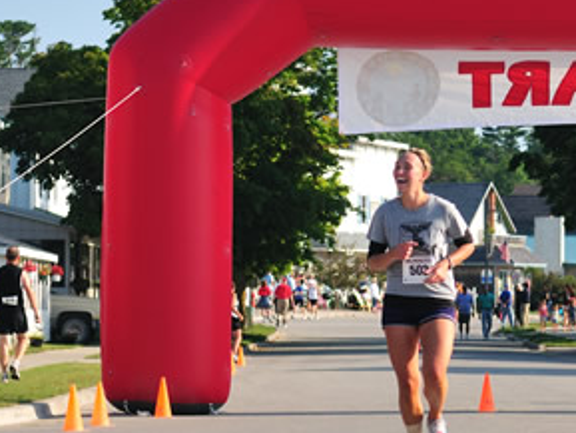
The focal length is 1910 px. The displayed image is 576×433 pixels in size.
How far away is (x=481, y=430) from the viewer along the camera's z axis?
16.5m

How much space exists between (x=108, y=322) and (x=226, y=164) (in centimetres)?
189

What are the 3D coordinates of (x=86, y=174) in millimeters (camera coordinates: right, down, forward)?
(-5186, -1075, 49972)

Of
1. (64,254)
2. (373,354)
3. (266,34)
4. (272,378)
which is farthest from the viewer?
(64,254)

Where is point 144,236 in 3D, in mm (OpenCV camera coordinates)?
(-1341, 189, 18064)

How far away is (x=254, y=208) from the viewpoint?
151 ft

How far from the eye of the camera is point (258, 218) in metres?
47.3

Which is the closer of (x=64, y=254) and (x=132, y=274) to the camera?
(x=132, y=274)

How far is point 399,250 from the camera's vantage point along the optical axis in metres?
11.6

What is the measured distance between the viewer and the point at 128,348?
1817cm

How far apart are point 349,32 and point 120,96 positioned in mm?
2266

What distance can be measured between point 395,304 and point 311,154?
3696 cm

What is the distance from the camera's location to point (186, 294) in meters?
18.0

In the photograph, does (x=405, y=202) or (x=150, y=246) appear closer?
(x=405, y=202)

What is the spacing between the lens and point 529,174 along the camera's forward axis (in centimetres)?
5379

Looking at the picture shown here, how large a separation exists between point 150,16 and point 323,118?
31556mm

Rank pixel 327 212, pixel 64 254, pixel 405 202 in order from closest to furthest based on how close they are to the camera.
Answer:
1. pixel 405 202
2. pixel 327 212
3. pixel 64 254

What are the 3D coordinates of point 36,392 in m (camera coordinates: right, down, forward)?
(-2.71, 1.90, 20.91)

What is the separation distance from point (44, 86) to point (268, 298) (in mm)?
28639

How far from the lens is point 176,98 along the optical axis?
59.2ft

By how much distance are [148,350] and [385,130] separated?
10.3ft

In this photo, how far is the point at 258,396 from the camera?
2293 cm

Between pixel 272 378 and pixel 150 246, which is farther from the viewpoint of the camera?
pixel 272 378
